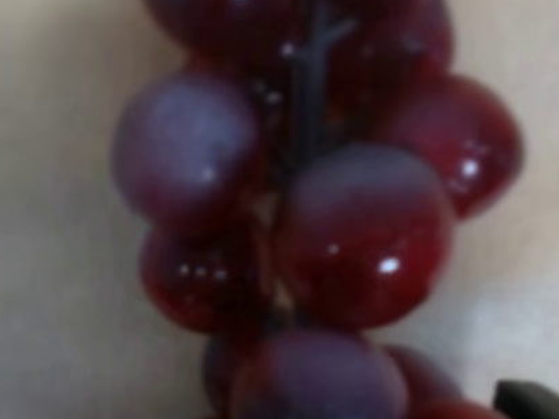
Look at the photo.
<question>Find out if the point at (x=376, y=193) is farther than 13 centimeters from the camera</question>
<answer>no</answer>
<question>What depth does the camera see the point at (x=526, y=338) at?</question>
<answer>roughly 13.7 centimeters</answer>
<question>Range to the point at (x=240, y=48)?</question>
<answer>roughly 10.4 centimeters</answer>
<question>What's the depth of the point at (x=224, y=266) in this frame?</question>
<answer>roughly 10.3 centimeters</answer>
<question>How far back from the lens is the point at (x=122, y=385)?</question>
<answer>roughly 13.2 centimeters</answer>
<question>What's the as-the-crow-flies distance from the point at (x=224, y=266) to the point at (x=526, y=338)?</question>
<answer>roughly 5.9 centimeters</answer>
